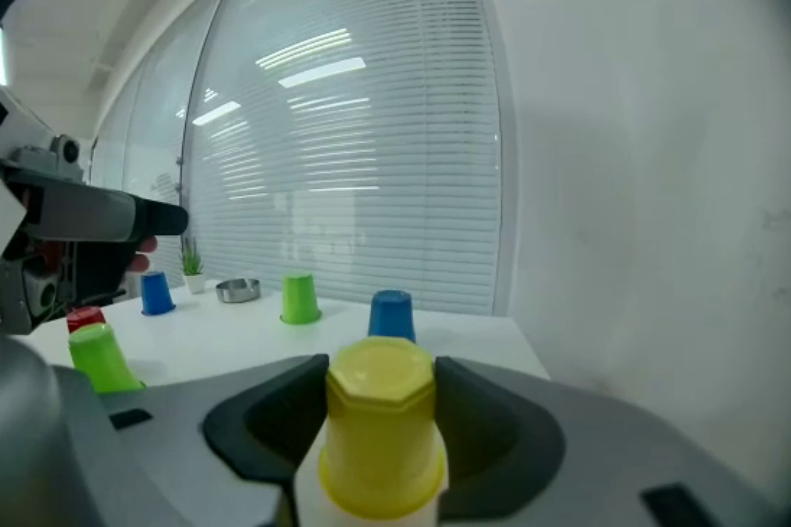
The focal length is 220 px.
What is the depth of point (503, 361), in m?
0.24
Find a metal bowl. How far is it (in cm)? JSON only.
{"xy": [240, 290], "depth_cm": 40.5}
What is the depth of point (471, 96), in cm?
37.3
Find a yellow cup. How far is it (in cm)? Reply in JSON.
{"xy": [381, 445], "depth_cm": 8.7}
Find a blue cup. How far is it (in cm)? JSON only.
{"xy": [391, 316], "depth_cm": 23.5}
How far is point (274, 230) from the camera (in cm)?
54.6
